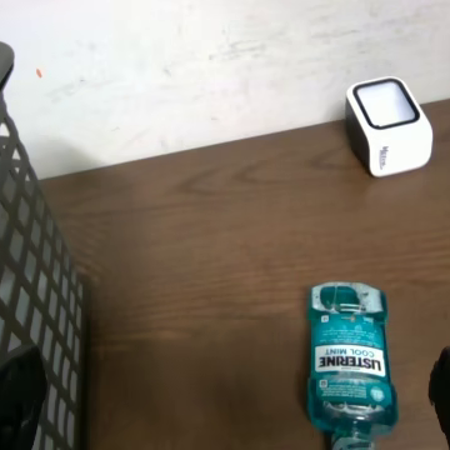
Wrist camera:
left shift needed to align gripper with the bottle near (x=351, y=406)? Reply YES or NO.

NO.

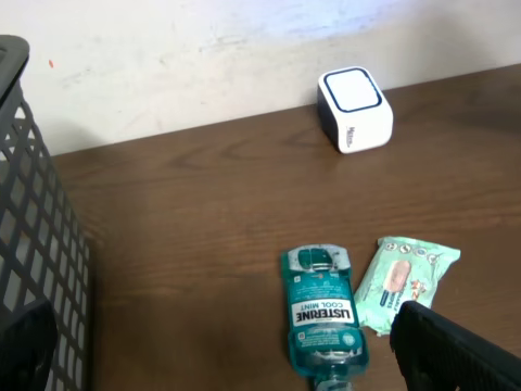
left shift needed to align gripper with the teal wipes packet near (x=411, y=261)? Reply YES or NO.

NO.

